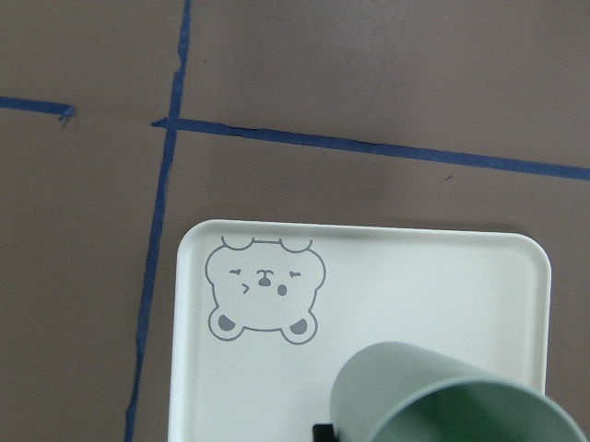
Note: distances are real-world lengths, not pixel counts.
- spatial distance point x=227, y=149 to point x=100, y=95: 12 cm
- point x=237, y=223 / point x=563, y=385 distance: 31 cm
- Euclidean point x=387, y=104–point x=104, y=212: 26 cm
- point x=104, y=212 depth from viewpoint: 37 cm
- distance camera to point x=227, y=149: 37 cm
- range to point x=387, y=104: 37 cm
- depth at point x=223, y=316: 37 cm
- point x=237, y=223 camera range: 36 cm
